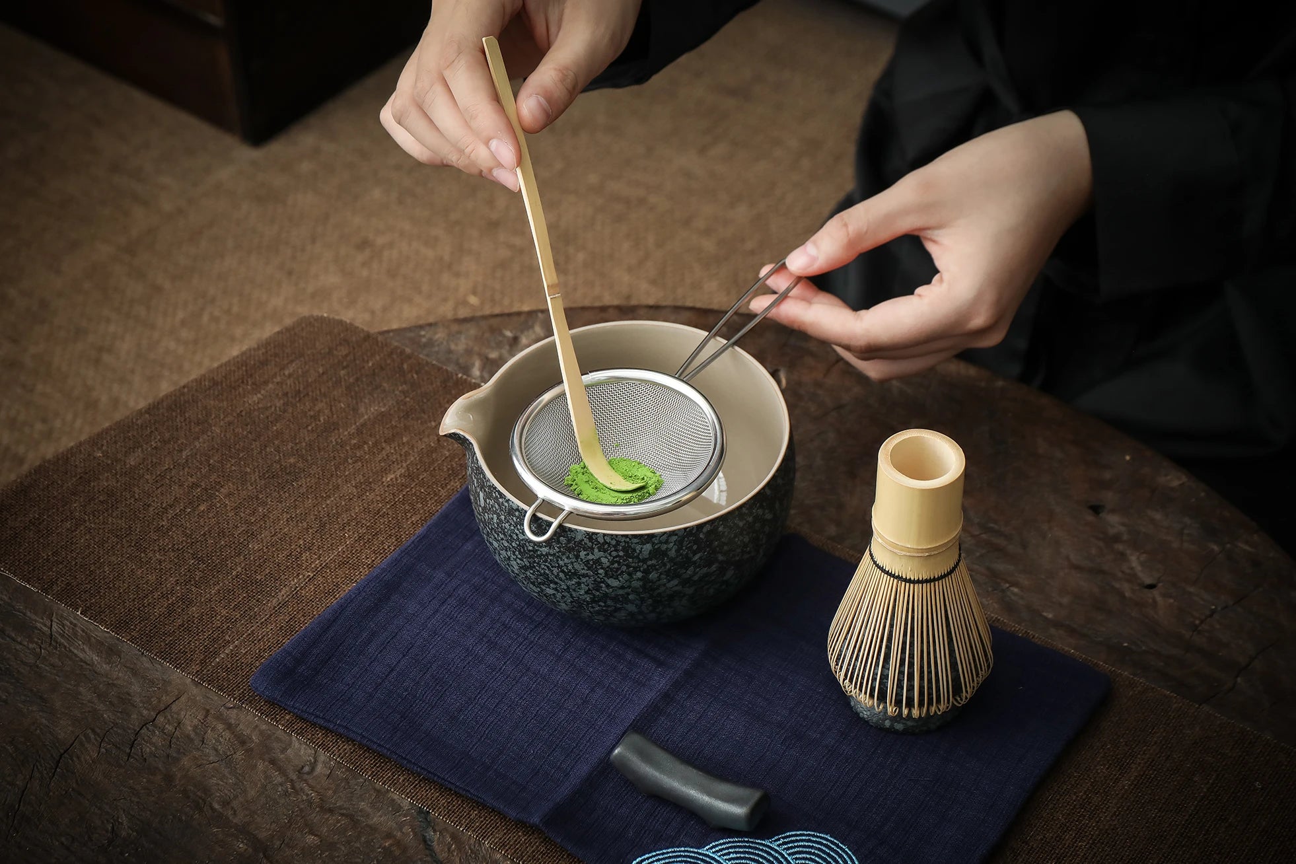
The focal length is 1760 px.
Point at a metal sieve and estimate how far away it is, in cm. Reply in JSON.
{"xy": [631, 432], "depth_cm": 69.1}
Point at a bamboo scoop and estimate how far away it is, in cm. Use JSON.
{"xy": [552, 293], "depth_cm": 64.6}
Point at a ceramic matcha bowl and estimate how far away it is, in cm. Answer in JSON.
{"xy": [650, 544], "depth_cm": 59.6}
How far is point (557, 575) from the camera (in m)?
0.612
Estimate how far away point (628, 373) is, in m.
0.678
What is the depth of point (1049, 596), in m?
0.682
